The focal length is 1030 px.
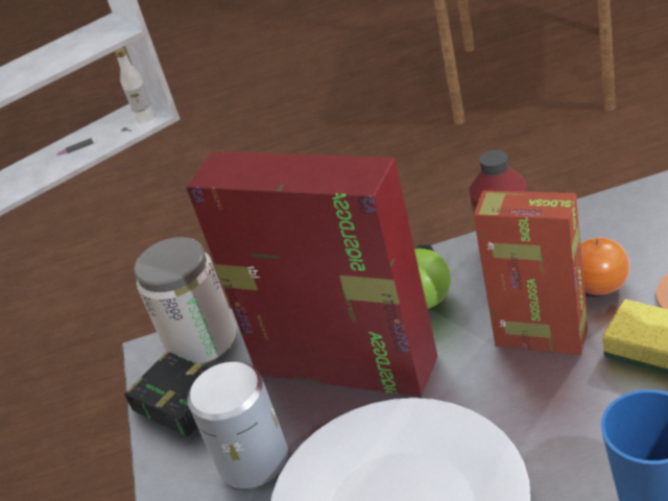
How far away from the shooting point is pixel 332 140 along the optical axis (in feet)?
9.074

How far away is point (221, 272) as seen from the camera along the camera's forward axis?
1.041 metres

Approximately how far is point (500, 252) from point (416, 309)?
0.100 metres

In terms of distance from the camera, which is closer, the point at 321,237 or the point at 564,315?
the point at 321,237

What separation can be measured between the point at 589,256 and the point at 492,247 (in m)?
0.144

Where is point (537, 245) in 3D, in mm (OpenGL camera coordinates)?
(193, 4, -979)

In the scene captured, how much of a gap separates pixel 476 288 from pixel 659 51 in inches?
71.95

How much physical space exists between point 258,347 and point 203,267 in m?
0.105

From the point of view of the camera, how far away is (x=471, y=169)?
2.524 metres

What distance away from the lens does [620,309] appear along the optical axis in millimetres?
1052

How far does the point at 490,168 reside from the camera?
1.120m

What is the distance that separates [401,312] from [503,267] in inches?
4.50

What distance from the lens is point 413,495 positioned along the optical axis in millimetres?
960

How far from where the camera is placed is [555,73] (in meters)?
2.780

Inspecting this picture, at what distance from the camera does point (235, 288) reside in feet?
3.443

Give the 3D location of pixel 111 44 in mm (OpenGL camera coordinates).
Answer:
(-617, 570, -2826)

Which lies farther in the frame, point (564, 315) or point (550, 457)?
point (564, 315)

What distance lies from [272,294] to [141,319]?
137.5 cm

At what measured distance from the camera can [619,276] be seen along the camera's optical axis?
1.083 m

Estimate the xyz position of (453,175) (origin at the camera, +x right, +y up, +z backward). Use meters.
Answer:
(0.293, 0.183, -2.520)
